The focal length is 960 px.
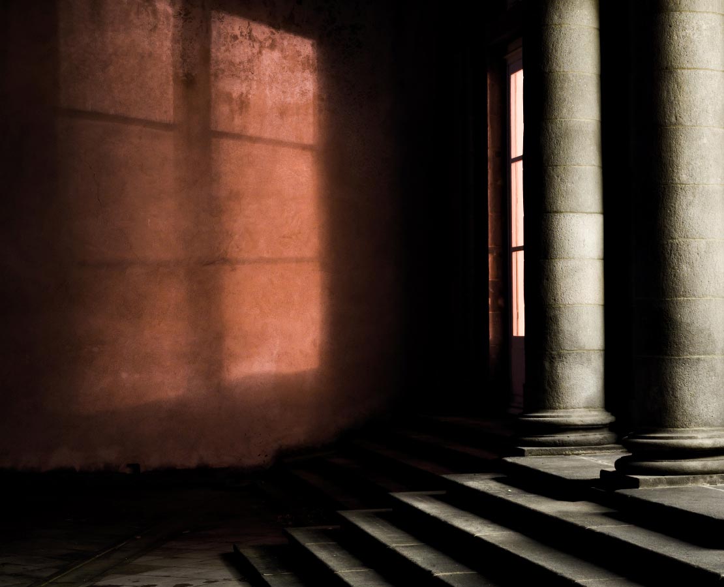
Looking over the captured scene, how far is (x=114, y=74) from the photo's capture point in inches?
369

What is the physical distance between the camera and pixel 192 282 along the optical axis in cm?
950

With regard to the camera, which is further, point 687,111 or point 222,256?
point 222,256

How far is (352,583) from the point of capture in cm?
509

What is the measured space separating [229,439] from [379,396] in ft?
5.35

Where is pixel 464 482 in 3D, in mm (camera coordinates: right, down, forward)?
(630, 1158, 5871)

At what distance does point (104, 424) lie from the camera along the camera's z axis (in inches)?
366

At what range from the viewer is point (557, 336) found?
6418mm

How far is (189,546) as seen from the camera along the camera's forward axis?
6.86 meters

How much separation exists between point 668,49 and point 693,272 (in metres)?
1.18

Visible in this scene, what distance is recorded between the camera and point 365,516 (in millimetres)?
6172

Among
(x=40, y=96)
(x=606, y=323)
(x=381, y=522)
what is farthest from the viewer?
(x=40, y=96)

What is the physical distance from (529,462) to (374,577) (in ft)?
4.19

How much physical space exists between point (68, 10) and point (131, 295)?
9.28 feet

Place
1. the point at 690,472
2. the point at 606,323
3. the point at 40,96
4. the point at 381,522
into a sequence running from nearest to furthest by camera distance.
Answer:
the point at 690,472 < the point at 381,522 < the point at 606,323 < the point at 40,96

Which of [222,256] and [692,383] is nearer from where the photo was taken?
[692,383]

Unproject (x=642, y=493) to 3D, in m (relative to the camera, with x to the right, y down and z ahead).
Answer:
(1.37, 0.98, 4.69)

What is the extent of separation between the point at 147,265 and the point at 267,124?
1884mm

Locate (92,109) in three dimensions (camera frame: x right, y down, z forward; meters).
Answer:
(-2.63, -1.79, 9.32)

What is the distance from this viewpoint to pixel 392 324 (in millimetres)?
10156

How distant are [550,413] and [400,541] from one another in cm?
153

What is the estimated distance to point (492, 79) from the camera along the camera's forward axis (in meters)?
9.53

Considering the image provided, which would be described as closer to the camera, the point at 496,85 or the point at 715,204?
the point at 715,204
